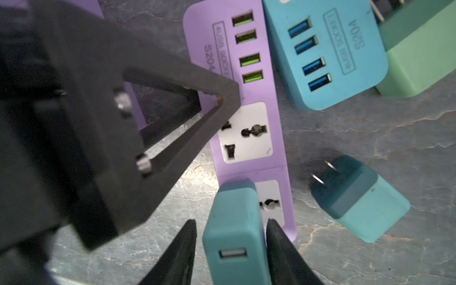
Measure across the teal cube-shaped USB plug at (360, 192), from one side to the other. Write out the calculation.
Physical size ≈ 3.9 cm
Edges: (337, 220), (377, 173)
Size in the image = √((377 − 337)² + (220 − 173)²) = 62 px
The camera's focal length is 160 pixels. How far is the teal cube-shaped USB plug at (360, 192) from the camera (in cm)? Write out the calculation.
Depth = focal length × physical size / size in the image = 160 × 3.9 / 62 = 10.1 cm
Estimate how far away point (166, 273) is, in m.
0.058
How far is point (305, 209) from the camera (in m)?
0.141
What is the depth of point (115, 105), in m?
0.049
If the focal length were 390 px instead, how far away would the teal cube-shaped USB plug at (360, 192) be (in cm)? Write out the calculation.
Depth = focal length × physical size / size in the image = 390 × 3.9 / 62 = 24.5 cm
